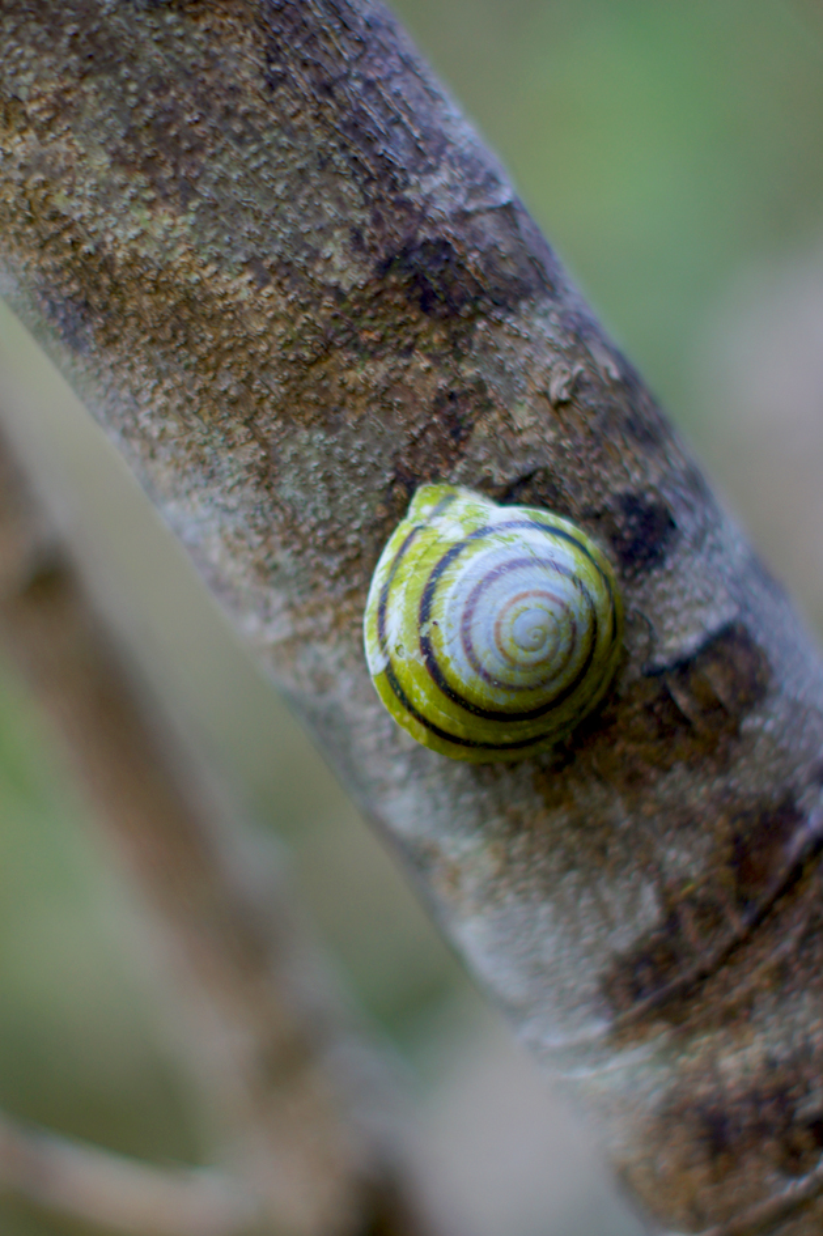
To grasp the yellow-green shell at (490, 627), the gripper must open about 2.0cm.
